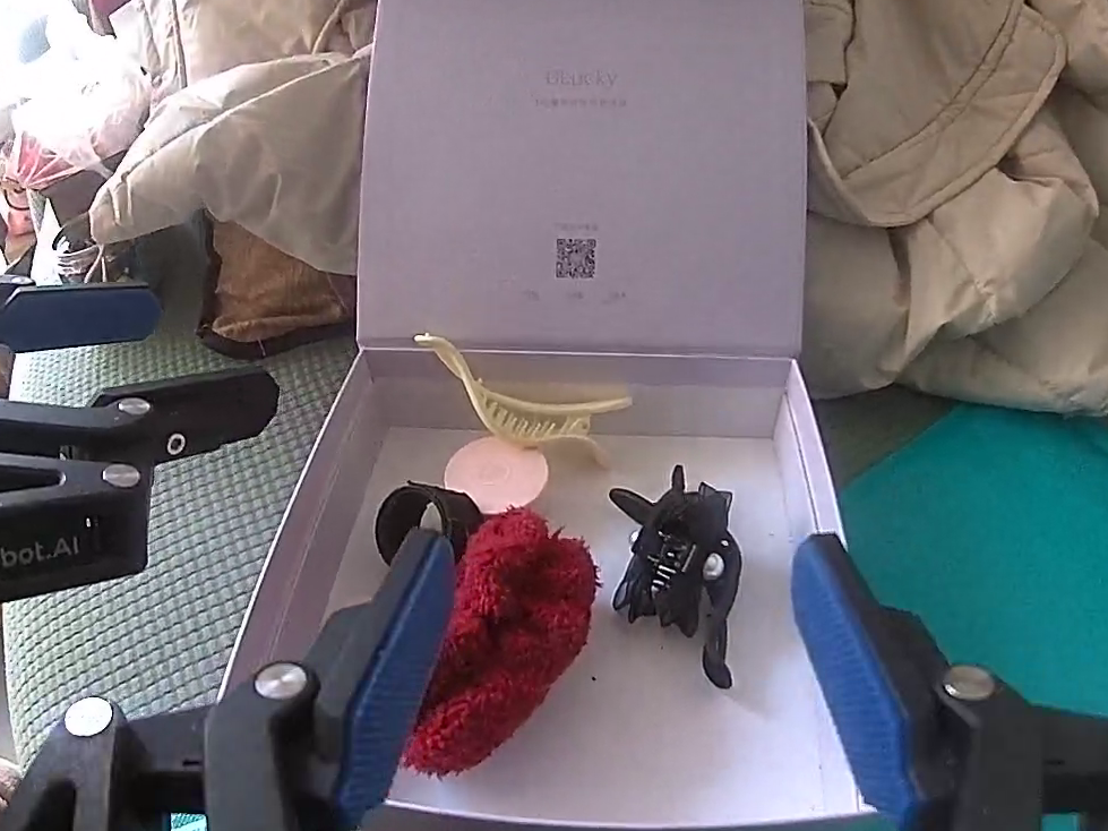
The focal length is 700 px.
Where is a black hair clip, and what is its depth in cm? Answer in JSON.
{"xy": [685, 554], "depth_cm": 27.7}
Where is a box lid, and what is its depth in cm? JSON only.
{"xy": [584, 160], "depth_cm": 33.2}
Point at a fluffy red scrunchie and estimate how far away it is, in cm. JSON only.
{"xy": [527, 579], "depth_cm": 24.1}
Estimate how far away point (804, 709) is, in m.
0.25
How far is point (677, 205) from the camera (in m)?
0.33
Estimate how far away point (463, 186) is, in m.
0.33
